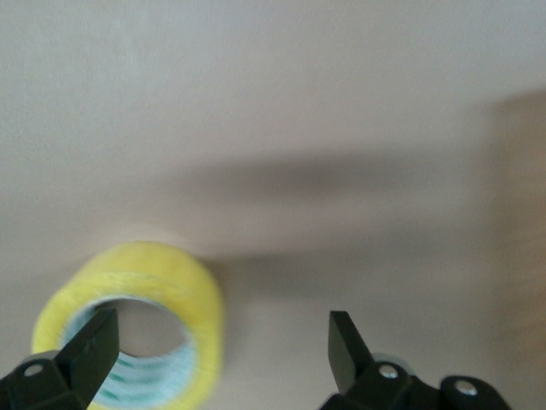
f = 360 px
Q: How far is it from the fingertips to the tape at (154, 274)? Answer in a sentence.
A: The tape at (154, 274) lies roughly 58 millimetres from the fingertips.
